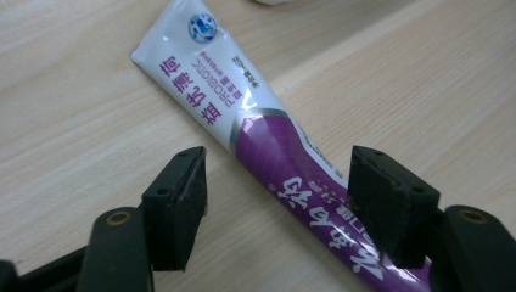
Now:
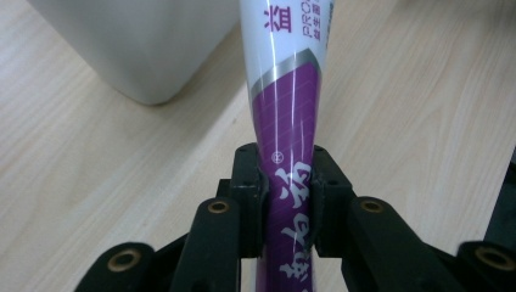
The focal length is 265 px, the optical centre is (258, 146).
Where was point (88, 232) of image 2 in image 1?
[120, 111]
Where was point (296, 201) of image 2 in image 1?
moved
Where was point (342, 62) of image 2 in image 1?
[468, 57]
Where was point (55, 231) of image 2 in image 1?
[79, 91]
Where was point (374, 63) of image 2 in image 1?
[501, 74]
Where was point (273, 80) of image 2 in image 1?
moved
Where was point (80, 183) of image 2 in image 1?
[133, 49]
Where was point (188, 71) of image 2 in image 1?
out of view
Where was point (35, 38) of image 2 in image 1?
out of view
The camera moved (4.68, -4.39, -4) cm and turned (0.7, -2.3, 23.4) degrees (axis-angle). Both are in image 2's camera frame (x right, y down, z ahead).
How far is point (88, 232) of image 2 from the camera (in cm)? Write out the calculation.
Same point in image 1: (120, 111)
Lens distortion: small
Corrected for the turn = (120, 111) rotated by (-0.7, 2.3, -23.4) degrees = (131, 169)
Shift in y = 169 − 232 = -63 px
Pixels from centre = 169 − 146 = 23 px
Depth = (focal length × move down − pixels from centre × move ahead) / shift = (265 × (-4.39) − 23 × (-4)) / (-63) = (-1163.35 − (-92)) / (-63) = -1071.35 / (-63) = 17.0 cm
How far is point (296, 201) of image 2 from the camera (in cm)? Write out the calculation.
Same point in image 1: it moved, so can't triangulate
Depth by eye ≈ 8.2 cm
